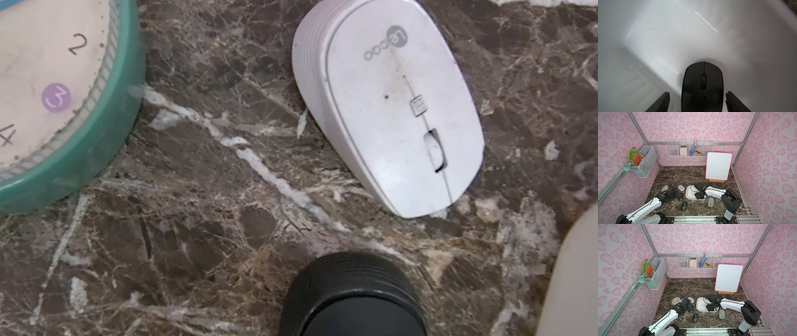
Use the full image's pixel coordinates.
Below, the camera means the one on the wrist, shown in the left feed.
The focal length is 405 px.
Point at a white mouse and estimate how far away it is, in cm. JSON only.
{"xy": [391, 101], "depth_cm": 15.8}
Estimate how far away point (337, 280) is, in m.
0.156
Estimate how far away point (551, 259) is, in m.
0.189
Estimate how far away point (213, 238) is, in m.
0.176
